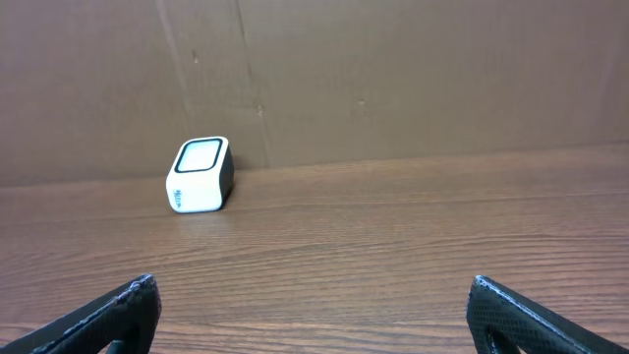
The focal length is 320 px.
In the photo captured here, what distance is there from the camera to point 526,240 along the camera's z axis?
0.370 metres

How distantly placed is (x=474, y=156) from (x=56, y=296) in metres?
0.668

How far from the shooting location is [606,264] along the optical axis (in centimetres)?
32.4

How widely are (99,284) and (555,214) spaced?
0.584m

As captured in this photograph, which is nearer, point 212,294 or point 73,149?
point 212,294

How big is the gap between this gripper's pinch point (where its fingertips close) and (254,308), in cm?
26.3

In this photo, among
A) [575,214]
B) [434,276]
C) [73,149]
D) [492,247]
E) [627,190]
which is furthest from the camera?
[73,149]

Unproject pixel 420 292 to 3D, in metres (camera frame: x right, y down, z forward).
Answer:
(0.110, 0.118, 0.321)

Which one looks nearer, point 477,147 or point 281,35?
point 281,35

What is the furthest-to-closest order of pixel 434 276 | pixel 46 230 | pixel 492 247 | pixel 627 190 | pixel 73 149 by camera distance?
pixel 73 149, pixel 46 230, pixel 627 190, pixel 492 247, pixel 434 276

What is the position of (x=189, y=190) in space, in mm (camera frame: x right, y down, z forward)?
(-195, 23, 508)

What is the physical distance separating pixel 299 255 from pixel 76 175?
0.638m

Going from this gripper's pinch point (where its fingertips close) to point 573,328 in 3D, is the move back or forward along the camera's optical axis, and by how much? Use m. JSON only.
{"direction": "back", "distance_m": 0.032}

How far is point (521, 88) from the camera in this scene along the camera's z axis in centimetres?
54.3

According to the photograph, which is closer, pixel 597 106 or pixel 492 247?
pixel 492 247

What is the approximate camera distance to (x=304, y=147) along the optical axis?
25.02 inches

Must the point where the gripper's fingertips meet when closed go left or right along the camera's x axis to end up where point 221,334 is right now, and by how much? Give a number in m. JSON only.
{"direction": "left", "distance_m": 0.086}

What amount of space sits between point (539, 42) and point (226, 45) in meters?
0.525

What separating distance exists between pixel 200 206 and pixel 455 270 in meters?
0.382

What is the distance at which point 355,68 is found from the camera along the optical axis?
1.838 feet

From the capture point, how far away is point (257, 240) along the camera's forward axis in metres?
0.436

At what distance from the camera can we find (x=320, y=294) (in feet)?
1.099

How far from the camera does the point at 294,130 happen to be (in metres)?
0.623

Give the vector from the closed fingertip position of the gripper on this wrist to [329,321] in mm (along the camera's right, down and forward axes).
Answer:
(18, 105, 210)

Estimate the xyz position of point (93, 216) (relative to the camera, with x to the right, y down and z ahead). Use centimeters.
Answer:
(-38.3, 7.3, 55.6)

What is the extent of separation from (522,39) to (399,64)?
196 mm

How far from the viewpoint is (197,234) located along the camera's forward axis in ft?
1.533
